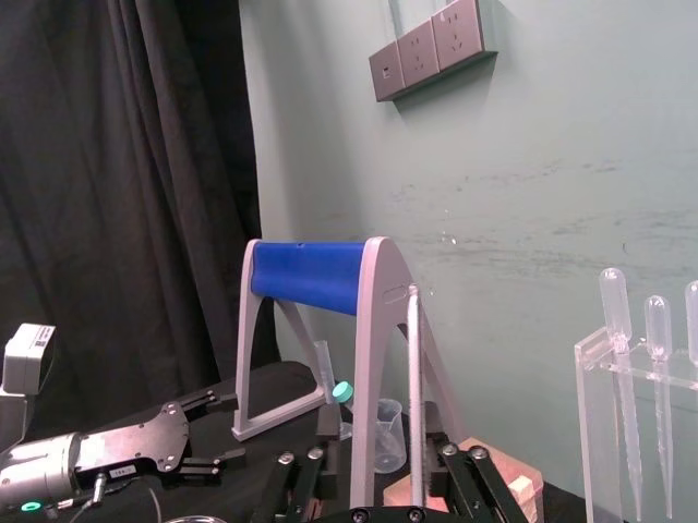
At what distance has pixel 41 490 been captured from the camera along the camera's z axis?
1.201 ft

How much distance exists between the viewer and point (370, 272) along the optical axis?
0.376 metres

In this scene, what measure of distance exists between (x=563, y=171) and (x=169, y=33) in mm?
842

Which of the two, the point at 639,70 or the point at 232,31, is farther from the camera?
the point at 232,31

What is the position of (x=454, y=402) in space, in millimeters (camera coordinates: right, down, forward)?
(106, 141, 448)

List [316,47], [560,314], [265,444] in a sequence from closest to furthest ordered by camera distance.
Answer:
[265,444], [560,314], [316,47]

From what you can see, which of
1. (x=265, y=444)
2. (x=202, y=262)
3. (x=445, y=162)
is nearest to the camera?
(x=265, y=444)

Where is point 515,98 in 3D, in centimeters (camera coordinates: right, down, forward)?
(24.6, -25.8, 64.7)

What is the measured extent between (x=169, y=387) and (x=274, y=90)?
2.885 feet

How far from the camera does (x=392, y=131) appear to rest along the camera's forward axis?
0.885m

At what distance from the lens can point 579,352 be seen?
29.6 centimetres

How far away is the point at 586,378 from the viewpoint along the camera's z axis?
0.978 ft

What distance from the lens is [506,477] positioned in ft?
1.222

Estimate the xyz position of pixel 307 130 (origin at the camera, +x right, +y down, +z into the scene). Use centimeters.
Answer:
(-12.4, -37.3, 115.5)

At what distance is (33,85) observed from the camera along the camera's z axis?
3.402ft

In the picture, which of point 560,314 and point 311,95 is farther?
point 311,95

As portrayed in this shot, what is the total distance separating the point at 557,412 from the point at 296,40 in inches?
40.66

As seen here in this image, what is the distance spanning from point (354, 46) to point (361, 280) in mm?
720

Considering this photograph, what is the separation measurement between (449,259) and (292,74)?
68.4 centimetres

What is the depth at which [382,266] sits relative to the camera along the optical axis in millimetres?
379

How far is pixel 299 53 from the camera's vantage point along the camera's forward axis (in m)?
1.094

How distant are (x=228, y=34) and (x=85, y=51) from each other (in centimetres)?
36.4

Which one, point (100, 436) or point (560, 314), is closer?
point (100, 436)
